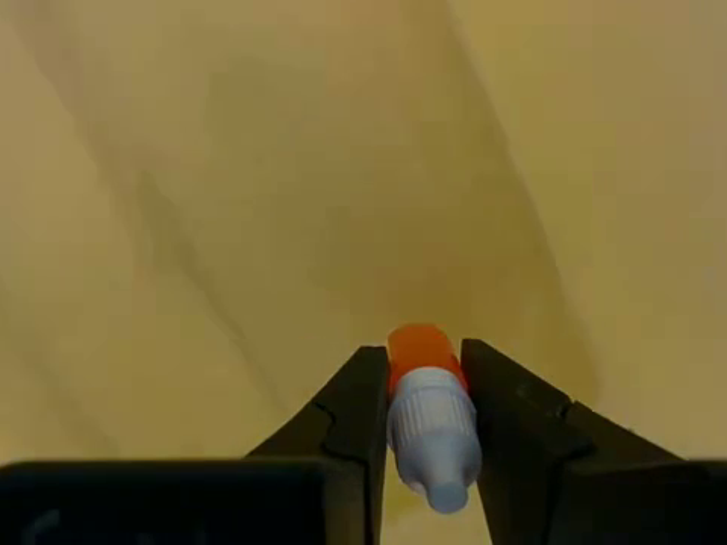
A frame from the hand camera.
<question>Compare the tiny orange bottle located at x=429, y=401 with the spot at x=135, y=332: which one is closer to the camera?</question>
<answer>The tiny orange bottle located at x=429, y=401.</answer>
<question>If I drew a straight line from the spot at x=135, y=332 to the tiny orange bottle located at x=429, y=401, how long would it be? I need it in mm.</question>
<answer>80 mm.</answer>
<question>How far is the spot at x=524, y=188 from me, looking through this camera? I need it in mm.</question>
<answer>119 mm.</answer>
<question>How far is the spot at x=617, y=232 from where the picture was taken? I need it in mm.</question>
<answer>123 mm.</answer>
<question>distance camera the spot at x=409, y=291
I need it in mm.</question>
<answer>124 mm.</answer>
